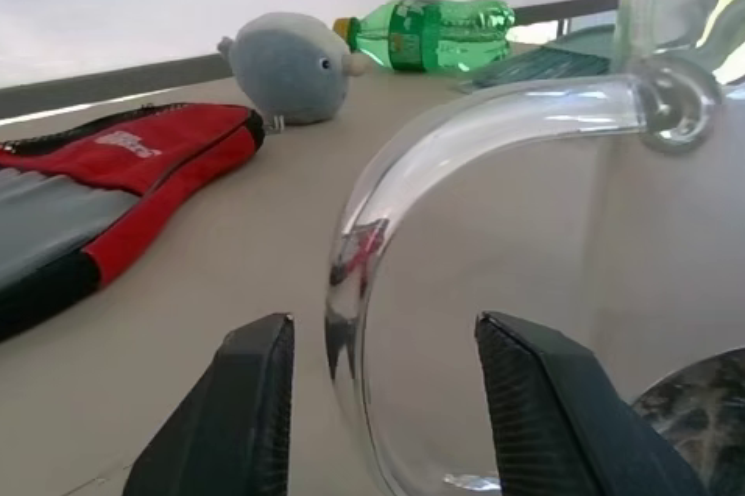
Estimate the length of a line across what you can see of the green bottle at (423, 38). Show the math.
Real size ≈ 5.9 cm
Opposite edges: (423, 0), (423, 70)
Size in pixels = 70 - 0 = 70 px
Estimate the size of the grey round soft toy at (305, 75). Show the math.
Real size ≈ 8.0 cm
Opposite edges: (253, 20), (336, 109)
Size in pixels = √((336 - 253)² + (109 - 20)²) = 122 px
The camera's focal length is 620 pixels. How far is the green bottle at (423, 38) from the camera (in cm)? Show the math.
Distance = focal length × real size / size in pixels = 620 × 5.9 / 70 = 52.3 cm
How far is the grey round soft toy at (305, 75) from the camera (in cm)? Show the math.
Distance = focal length × real size / size in pixels = 620 × 8.0 / 122 = 40.7 cm
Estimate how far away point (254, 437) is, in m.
0.067
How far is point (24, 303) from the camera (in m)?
0.203
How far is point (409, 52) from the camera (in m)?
0.552
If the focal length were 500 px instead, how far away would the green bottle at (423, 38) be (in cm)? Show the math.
Distance = focal length × real size / size in pixels = 500 × 5.9 / 70 = 42.1 cm
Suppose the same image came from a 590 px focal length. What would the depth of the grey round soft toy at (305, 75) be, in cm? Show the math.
Distance = focal length × real size / size in pixels = 590 × 8.0 / 122 = 38.7 cm
